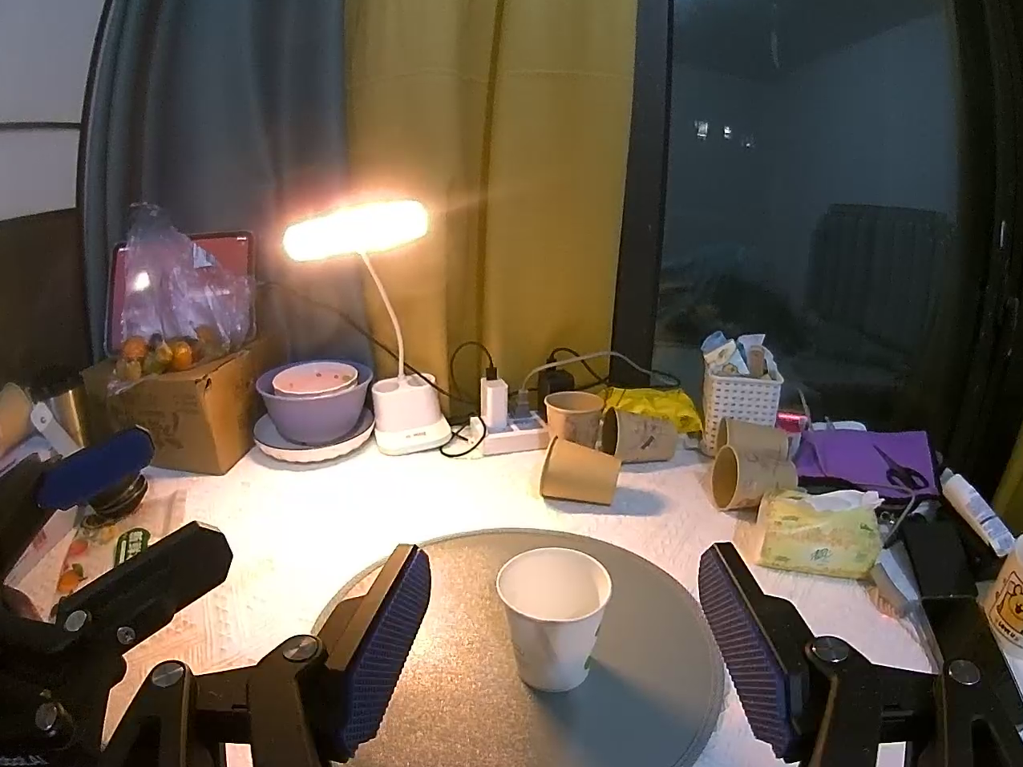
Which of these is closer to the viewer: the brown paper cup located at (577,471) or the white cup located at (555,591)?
the white cup
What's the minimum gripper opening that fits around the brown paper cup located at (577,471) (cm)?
7.8 cm
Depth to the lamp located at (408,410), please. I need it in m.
0.657 m
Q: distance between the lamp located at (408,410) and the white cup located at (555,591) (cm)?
41.1 cm
